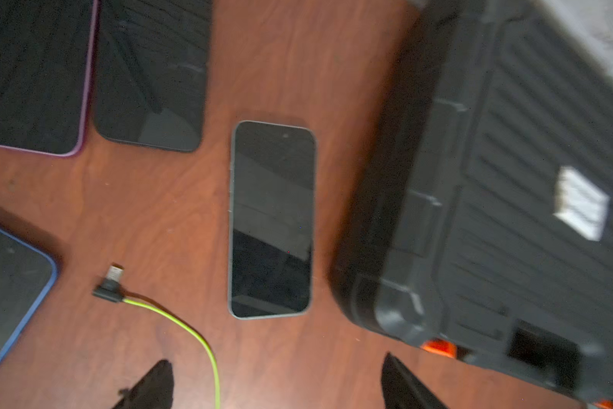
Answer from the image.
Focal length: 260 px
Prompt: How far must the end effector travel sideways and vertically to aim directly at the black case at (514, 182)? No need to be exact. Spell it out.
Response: seven inches to the right, one inch up

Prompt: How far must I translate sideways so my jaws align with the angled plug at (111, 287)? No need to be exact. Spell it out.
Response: five inches to the left

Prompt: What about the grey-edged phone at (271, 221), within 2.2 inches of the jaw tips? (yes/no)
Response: no

